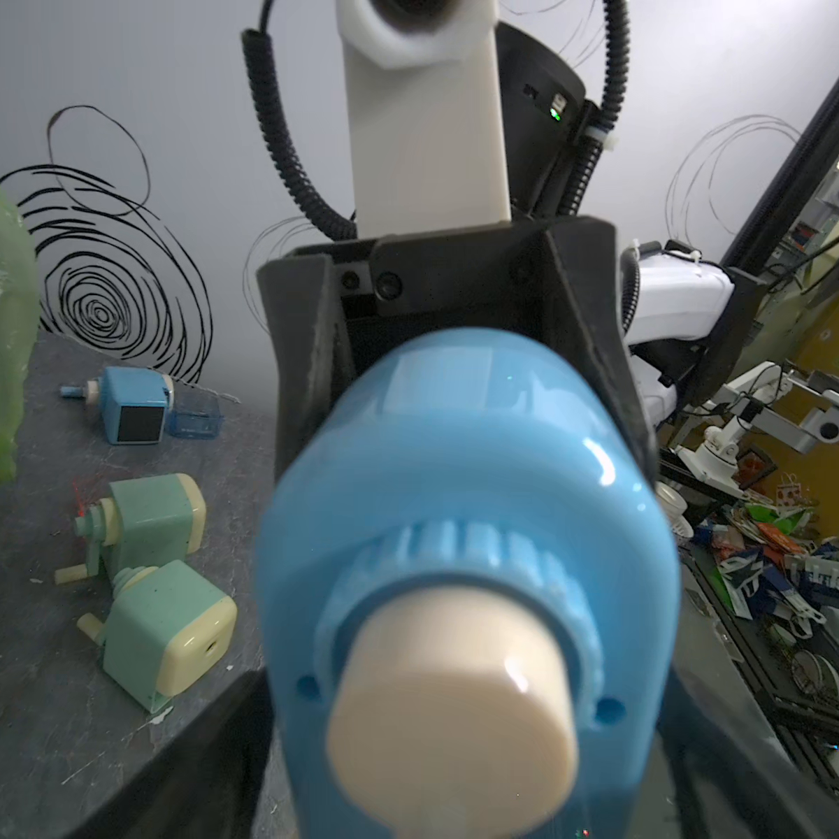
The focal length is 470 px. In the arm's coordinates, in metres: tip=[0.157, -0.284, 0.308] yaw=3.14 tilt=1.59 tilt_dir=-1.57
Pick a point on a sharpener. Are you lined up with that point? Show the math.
Sharpener: pixel (470, 509)
Going straight down, the gripper lands at: (462, 689)
Gap right in the image: about -0.020 m
Gap up in the image: about -0.013 m, ignoring height (the point only appears above the landing spot because of the viewpoint)
Image right, in the arm's axes = (cos(yaw), sin(yaw)) = (cos(3.14), sin(3.14)) = (-1.000, 0.002)
Image up, in the arm's axes = (-sin(yaw), cos(yaw)) = (-0.002, -1.000)
Move = gap right * image right + gap up * image up = -0.020 * (-1.000, 0.002) + (-0.013) * (-0.002, -1.000) = (0.020, 0.013) m
Target = tip + move = (0.157, -0.284) + (0.020, 0.013) = (0.177, -0.271) m
Length of the move = sqrt(0.020^2 + 0.013^2) = 0.024 m
Lined up (within 0.02 m)? 0.024 >= 0.02, so no
